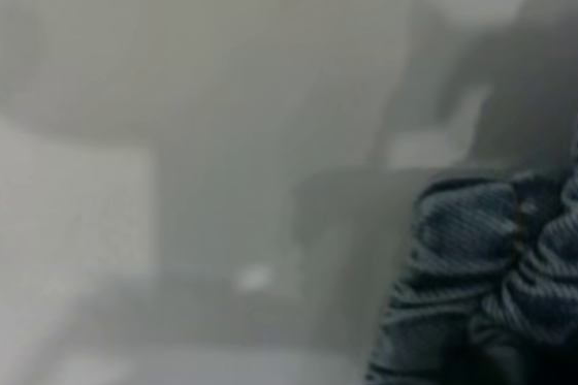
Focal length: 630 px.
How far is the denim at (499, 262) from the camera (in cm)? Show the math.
True size: about 4.0 cm
Edge pixels: (430, 187), (576, 346)
Size in the image = sqrt((576 - 430)^2 + (346 - 187)^2) = 216 px
Depth = focal length * true size / size in the image = 630 * 4.0 / 216 = 11.7 cm
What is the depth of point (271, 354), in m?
0.13
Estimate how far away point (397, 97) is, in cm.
12.3
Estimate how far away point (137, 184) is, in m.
0.12
